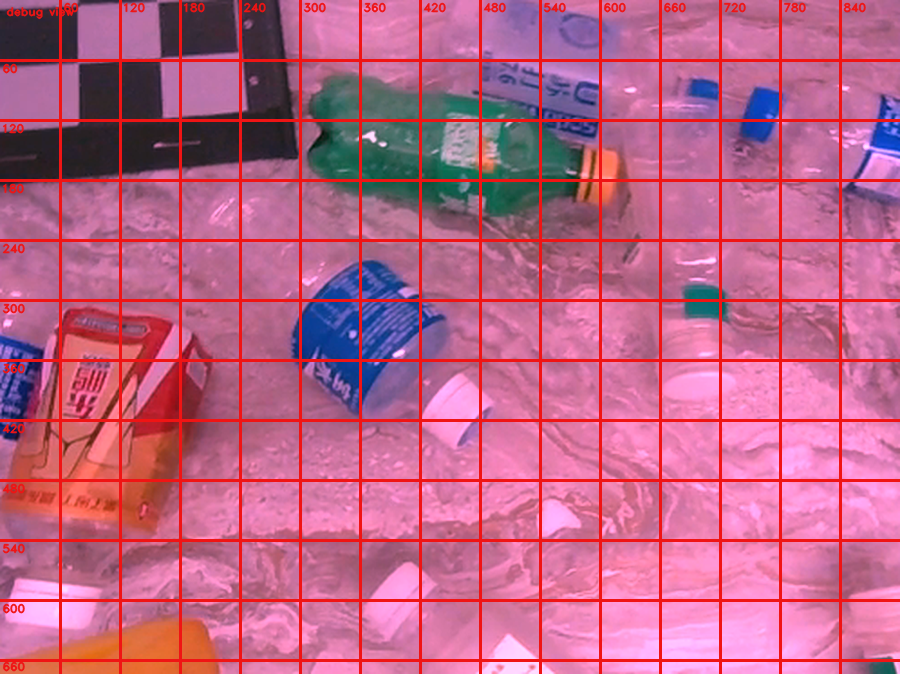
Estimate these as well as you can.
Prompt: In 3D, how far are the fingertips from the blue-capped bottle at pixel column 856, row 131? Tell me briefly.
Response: roughly 15.9 inches

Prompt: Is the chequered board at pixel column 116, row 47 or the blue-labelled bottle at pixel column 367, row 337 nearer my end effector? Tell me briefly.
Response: Nearer: the blue-labelled bottle

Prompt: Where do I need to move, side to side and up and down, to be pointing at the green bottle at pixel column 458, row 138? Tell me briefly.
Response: 2.1 inches to the left and 1.3 inches up should do it.

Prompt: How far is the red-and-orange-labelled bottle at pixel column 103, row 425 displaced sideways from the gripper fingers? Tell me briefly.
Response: Best guess: 7.4 inches to the left.

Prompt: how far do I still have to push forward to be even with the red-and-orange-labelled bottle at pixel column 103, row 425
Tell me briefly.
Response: About 7.1 inches along the axis.

